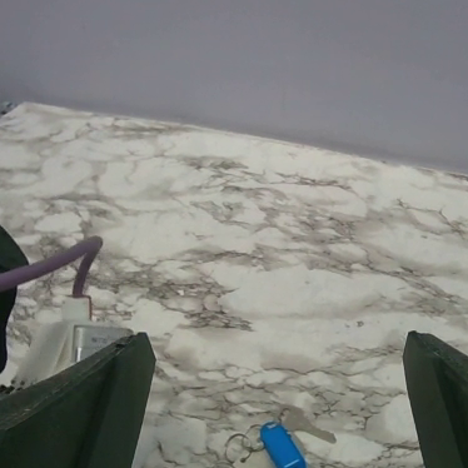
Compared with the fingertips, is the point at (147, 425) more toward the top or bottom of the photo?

Bottom

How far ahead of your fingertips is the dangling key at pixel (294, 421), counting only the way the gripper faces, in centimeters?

Around 9.4 centimeters

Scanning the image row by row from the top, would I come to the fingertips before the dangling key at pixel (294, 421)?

Yes

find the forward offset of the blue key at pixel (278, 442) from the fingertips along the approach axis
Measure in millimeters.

Around 69 millimeters

